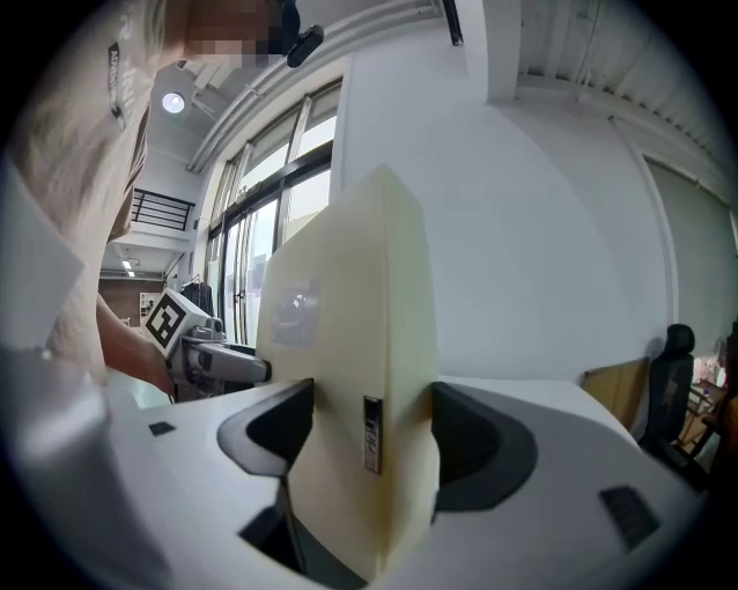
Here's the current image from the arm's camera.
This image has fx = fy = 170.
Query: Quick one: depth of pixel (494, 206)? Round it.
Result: 28 in
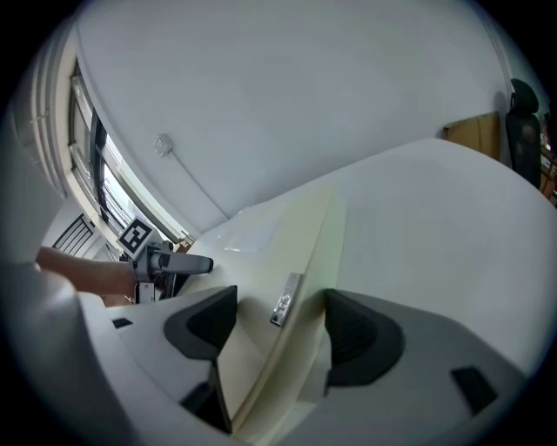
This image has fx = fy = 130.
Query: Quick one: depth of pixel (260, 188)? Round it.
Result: 22 in
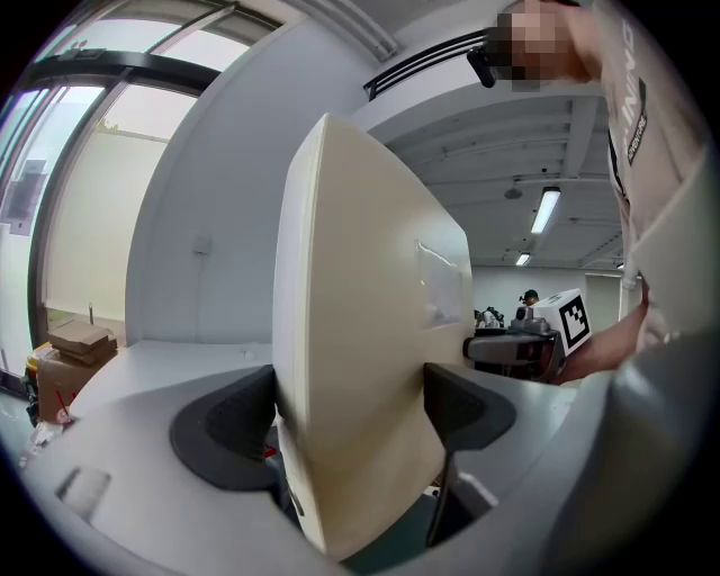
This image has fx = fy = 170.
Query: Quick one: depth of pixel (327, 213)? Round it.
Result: 3 in
